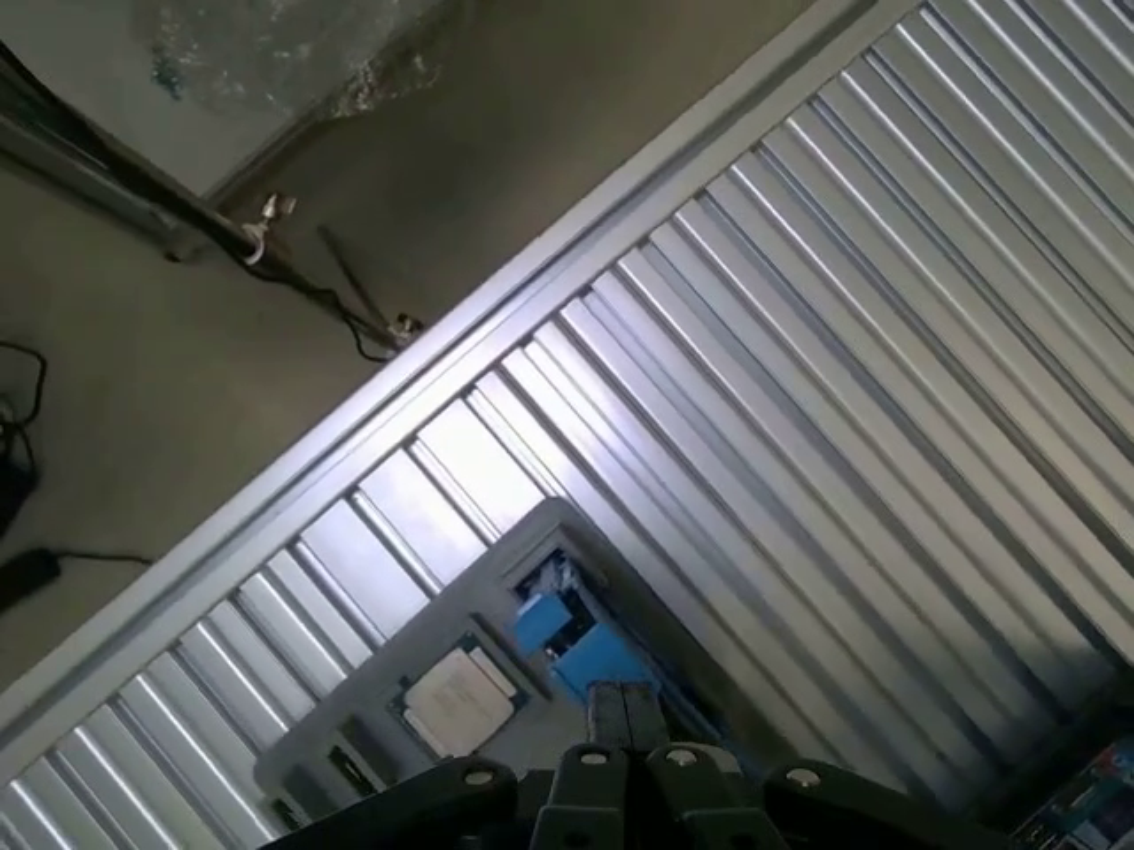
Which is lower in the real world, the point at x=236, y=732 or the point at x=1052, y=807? The point at x=236, y=732
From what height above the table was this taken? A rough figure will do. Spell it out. Thirty-six centimetres
